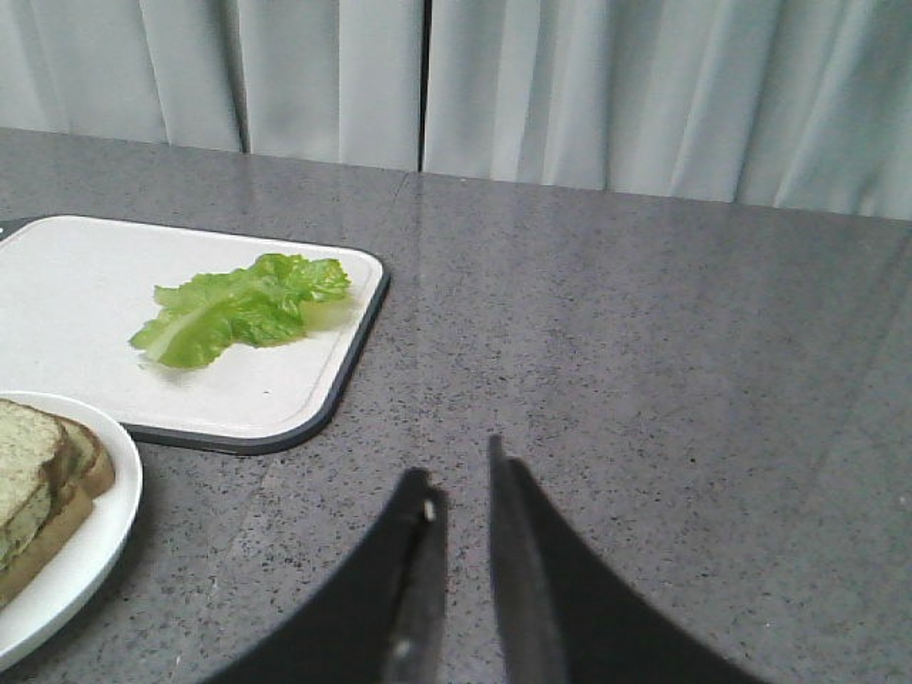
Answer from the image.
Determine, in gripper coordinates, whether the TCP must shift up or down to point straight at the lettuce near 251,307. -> Down
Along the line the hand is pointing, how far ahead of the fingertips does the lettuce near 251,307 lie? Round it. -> 36 cm
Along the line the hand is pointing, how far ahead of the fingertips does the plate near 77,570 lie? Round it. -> 16 cm
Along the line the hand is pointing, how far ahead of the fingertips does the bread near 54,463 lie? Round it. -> 18 cm
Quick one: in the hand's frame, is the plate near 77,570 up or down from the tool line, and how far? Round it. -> Down by 14 cm
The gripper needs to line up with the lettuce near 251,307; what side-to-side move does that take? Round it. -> Left by 14 cm
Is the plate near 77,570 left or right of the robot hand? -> Left
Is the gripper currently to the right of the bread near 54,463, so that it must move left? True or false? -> True
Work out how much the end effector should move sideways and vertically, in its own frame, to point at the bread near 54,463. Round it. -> Left by 19 cm, down by 10 cm
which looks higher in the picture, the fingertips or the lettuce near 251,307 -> The lettuce near 251,307
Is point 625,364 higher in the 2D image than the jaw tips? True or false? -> True
